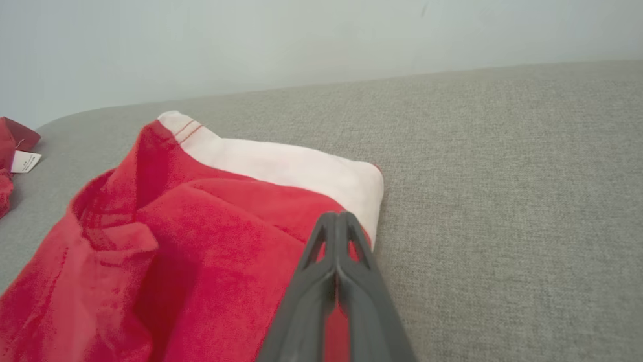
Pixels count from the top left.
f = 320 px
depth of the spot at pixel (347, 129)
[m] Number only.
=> 0.236
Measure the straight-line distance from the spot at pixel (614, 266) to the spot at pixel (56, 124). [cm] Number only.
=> 59.1
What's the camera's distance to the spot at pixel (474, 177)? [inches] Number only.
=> 6.6
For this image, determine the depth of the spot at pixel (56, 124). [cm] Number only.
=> 44.7
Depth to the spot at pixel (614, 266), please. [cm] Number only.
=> 11.7
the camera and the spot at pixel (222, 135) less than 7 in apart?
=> no
